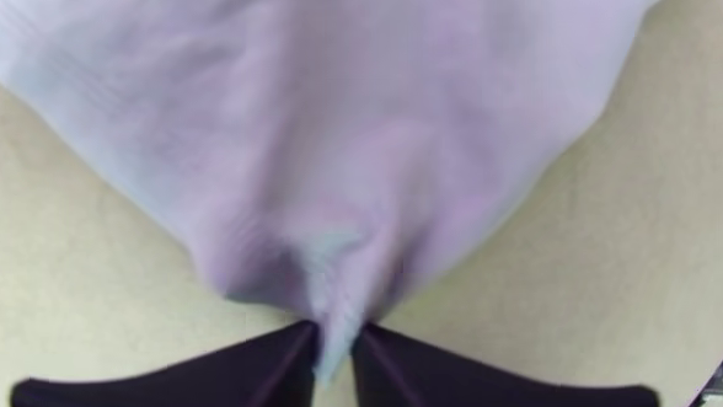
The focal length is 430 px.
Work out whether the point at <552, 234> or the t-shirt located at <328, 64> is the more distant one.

The point at <552, 234> is deeper.

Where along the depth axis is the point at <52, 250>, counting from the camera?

9.5 centimetres.

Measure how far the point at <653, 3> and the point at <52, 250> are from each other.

Roughly 21.4 centimetres in a straight line.

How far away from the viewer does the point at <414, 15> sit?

That's 10.5 centimetres.

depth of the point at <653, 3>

Somewhere near 11.6 centimetres.

